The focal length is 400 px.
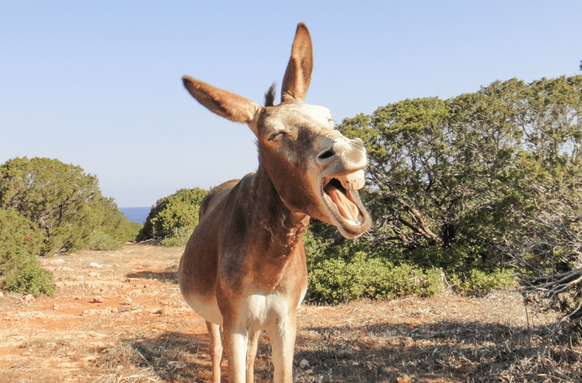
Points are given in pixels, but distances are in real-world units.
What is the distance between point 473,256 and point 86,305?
9199 millimetres

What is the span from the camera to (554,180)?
682 centimetres

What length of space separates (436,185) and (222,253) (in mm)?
8605

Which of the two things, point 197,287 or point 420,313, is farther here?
point 420,313

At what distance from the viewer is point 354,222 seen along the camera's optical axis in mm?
1862

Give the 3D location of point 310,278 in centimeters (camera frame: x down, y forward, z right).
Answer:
(202, 926, 45)

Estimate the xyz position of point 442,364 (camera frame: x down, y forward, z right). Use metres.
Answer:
(2.09, 4.84, 1.83)

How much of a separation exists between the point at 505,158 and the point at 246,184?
26.6 feet

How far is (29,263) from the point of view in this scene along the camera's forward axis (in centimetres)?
976

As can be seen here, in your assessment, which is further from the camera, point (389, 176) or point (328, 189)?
point (389, 176)

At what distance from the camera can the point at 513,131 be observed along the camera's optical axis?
9.94 metres

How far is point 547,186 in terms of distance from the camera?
21.9 feet

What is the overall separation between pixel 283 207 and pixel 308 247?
26.0 feet

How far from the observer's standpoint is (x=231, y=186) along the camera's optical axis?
4.79 meters

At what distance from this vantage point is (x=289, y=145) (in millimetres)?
2152

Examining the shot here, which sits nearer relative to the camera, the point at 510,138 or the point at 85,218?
the point at 510,138

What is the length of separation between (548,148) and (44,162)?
56.7ft

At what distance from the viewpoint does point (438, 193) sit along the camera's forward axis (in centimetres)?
1023

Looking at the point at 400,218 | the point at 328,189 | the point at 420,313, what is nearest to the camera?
the point at 328,189

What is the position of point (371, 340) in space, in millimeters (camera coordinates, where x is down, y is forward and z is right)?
(2243, 6012, 1205)

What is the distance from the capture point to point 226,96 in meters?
2.45

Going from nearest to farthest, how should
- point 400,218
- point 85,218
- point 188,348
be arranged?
point 188,348
point 400,218
point 85,218

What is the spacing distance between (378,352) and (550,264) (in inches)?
98.5
